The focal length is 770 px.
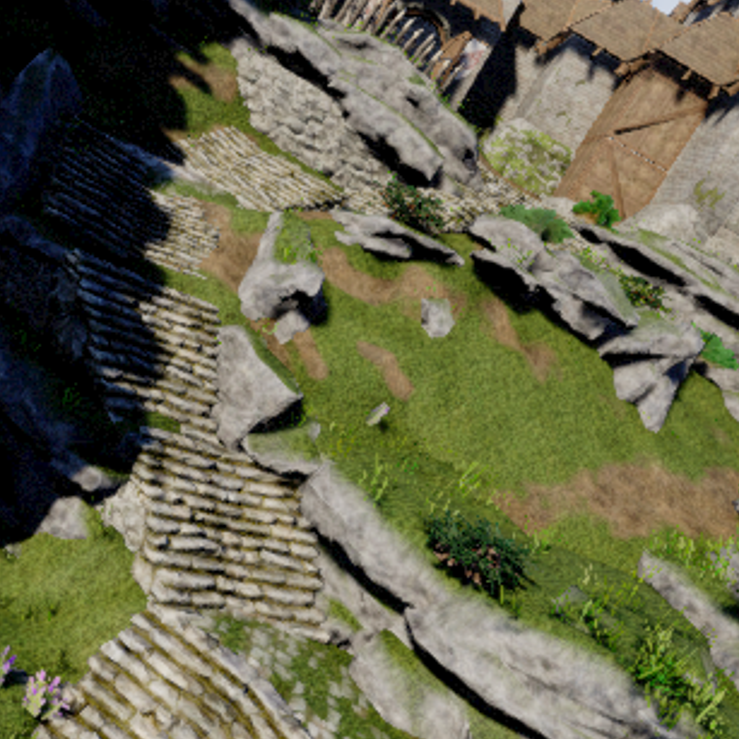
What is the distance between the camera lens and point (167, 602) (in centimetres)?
1292

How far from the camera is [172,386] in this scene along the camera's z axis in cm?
1624

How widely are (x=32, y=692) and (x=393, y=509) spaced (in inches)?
291

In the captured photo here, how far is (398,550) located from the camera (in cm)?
1471

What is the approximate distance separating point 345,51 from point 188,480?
1883 cm

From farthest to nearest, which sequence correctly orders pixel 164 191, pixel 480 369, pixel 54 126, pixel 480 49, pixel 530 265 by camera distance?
pixel 480 49 > pixel 530 265 > pixel 480 369 > pixel 164 191 > pixel 54 126

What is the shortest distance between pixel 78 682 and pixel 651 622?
35.6ft

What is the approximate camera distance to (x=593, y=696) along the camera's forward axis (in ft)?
41.9

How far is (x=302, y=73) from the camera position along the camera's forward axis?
27.4 m

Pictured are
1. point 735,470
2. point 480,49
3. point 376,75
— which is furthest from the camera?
point 480,49

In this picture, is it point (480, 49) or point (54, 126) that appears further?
point (480, 49)

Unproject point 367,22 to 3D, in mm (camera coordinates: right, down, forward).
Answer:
(-311, -13320, 29884)

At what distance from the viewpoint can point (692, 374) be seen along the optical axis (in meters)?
27.7

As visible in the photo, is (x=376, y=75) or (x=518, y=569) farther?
(x=376, y=75)

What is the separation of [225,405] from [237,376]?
72cm

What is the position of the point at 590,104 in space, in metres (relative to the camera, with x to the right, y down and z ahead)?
(9.58, -11.89, 36.38)

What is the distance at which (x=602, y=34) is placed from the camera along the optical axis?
35.6 meters

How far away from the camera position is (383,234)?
72.6 feet

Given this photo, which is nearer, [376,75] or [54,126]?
[54,126]

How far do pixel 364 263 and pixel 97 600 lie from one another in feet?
40.8

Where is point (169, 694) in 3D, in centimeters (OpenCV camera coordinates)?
(-317, 506, 1165)

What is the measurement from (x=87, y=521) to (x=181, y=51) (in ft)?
59.0

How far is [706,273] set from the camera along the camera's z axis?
30.3 metres
